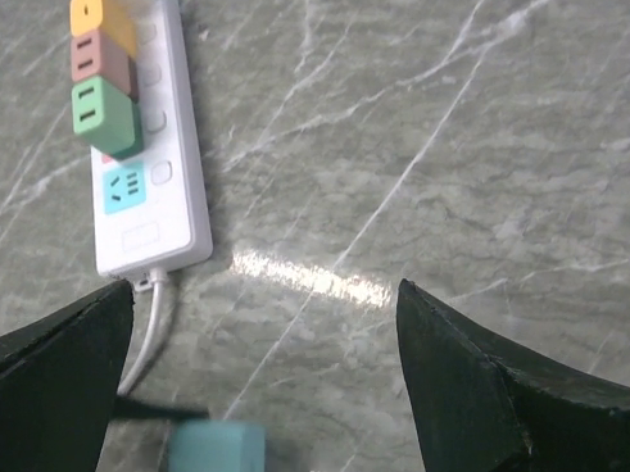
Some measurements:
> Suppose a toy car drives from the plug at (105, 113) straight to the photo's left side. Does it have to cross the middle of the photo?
no
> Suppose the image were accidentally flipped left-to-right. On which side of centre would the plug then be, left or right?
right
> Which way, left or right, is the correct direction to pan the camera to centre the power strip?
left
